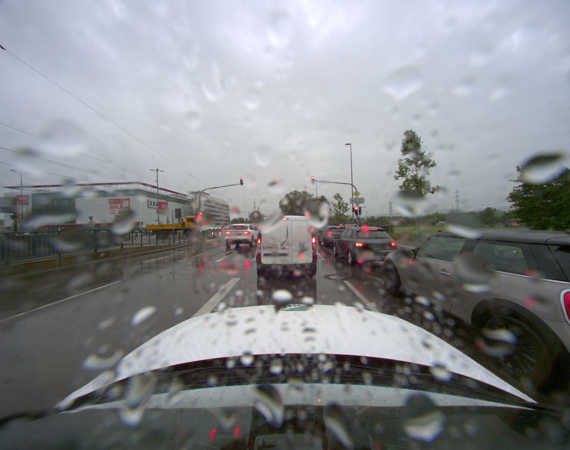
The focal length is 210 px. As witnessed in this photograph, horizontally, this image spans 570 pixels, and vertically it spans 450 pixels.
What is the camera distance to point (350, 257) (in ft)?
25.8

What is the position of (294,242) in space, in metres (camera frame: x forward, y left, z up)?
(5.86, -0.15, -0.51)

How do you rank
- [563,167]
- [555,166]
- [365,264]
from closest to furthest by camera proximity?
[365,264], [563,167], [555,166]

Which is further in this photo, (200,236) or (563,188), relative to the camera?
(563,188)

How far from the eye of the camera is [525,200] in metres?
29.4

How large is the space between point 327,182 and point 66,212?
24.8 meters

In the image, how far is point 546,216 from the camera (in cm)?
3002

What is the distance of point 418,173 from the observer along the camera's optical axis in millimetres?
16687

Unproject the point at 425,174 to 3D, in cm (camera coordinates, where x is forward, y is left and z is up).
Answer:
(1697, -1088, 387)

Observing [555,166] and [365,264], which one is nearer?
[365,264]

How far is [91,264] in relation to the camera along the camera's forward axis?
8.37m

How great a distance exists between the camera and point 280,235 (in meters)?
5.85

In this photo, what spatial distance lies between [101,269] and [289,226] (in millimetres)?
8953

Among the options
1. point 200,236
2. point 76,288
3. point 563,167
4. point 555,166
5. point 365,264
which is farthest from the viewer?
point 555,166

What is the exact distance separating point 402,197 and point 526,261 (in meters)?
17.2

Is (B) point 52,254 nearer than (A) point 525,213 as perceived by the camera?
Yes

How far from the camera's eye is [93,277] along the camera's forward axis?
910 centimetres

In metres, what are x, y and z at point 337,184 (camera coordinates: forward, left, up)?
(23.32, -5.25, 4.24)

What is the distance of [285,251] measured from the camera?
587cm

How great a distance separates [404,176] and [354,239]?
12.5 meters

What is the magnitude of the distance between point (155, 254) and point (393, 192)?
21.2 m

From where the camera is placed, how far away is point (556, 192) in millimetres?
27129

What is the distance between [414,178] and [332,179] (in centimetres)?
811
